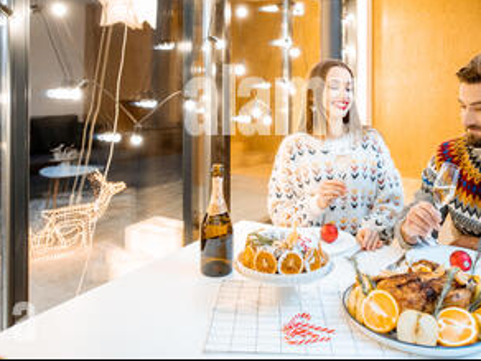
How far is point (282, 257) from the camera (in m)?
1.065
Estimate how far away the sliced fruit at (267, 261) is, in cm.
106.1
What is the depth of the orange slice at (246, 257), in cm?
109.1
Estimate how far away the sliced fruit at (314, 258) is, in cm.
107.9
